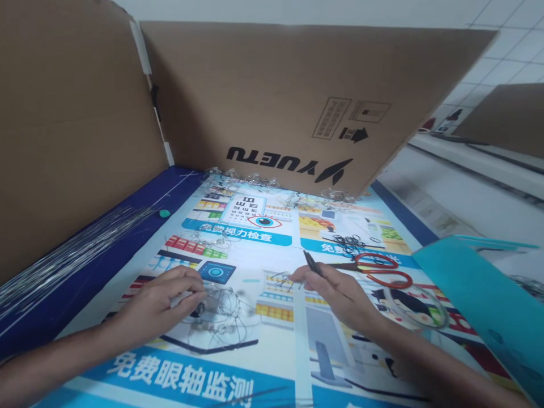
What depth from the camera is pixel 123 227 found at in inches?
13.43

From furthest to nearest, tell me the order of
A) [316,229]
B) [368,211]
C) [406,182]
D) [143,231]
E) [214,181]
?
[406,182], [368,211], [214,181], [316,229], [143,231]

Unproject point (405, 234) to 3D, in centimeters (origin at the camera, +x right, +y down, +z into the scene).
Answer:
(33.5, 10.3, 52.1)

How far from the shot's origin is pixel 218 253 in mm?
336

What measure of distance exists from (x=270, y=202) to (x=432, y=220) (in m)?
0.504

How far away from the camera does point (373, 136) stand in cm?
45.5

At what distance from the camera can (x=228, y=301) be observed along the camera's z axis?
0.260 m

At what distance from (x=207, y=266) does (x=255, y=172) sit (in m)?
0.388

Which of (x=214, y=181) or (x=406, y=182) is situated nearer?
(x=214, y=181)

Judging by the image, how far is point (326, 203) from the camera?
0.560m

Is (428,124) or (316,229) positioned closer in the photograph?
(316,229)

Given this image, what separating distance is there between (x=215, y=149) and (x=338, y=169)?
37.9cm

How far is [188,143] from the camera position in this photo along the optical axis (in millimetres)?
556

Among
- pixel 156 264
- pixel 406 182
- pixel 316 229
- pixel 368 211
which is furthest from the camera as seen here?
pixel 406 182

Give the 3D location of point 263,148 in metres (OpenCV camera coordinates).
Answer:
(-0.027, -0.218, 0.523)

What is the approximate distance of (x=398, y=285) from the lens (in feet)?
1.191

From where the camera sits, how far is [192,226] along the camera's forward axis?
0.378 m

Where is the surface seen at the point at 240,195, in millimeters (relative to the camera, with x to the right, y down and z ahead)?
(-97, -33, 523)

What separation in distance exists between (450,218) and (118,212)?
917mm

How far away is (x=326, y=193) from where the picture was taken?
555 mm

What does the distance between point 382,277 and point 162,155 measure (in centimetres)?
71.6

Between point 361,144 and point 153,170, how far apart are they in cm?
59.1

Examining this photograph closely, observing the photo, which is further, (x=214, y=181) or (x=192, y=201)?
(x=214, y=181)
